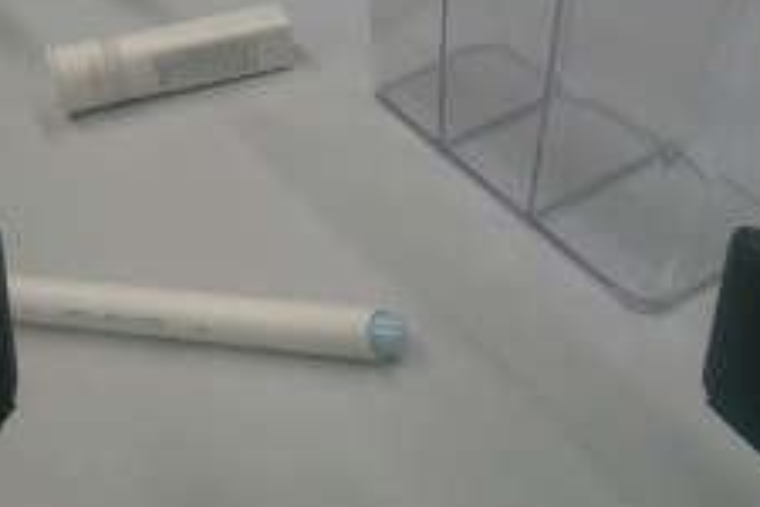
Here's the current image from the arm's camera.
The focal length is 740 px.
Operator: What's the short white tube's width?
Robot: 0.024 m.
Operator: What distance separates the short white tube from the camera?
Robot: 0.268 m.
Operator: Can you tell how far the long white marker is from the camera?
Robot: 0.181 m.
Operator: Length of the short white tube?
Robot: 0.087 m.
